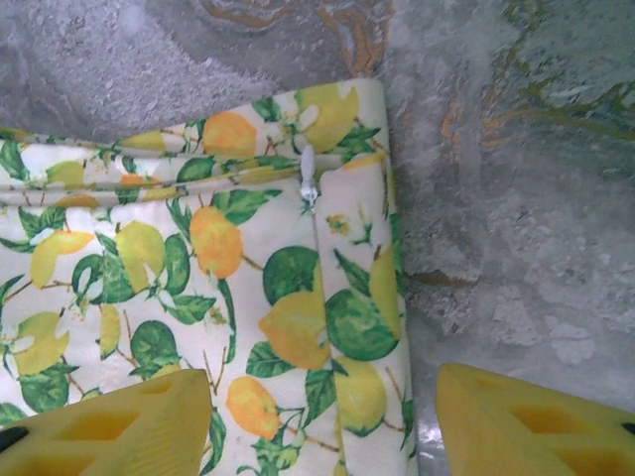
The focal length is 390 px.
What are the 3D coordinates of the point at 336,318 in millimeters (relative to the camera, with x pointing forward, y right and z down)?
(111, 5, 23)

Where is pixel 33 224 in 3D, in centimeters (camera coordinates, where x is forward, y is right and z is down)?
(14.7, -10.9, -0.5)

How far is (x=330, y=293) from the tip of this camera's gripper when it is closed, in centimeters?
2.7

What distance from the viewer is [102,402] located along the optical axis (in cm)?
7.4

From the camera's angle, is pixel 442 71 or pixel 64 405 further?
pixel 64 405

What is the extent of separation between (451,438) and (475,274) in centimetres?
5.6

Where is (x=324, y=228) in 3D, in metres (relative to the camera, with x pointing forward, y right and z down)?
(0.110, 0.002, -0.003)

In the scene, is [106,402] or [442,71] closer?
[106,402]

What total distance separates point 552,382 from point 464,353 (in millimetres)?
27

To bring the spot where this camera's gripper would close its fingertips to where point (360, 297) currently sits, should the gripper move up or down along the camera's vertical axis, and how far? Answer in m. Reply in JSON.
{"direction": "up", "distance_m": 0.019}

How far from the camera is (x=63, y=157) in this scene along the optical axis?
144 millimetres

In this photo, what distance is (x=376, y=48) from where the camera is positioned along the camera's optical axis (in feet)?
0.419

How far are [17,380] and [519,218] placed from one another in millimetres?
190

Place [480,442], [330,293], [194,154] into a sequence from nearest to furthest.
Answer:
[480,442]
[330,293]
[194,154]

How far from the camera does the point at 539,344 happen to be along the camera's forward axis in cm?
12.2

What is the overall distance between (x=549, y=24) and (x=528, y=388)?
104 mm

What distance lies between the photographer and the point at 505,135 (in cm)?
11.9

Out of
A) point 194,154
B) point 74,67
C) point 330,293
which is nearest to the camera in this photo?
point 330,293

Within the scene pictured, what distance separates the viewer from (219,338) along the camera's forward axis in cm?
12.5

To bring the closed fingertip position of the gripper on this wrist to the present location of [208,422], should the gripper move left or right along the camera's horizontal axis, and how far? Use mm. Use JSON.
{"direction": "left", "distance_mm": 28}

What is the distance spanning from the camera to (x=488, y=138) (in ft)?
0.396

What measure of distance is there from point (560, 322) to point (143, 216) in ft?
0.466

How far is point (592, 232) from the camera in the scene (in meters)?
0.115

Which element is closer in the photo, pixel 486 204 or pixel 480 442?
pixel 480 442

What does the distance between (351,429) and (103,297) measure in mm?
102

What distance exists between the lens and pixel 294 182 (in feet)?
0.371

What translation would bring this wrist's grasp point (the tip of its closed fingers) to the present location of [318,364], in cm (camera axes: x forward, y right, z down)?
(2.1, -0.1, 0.2)
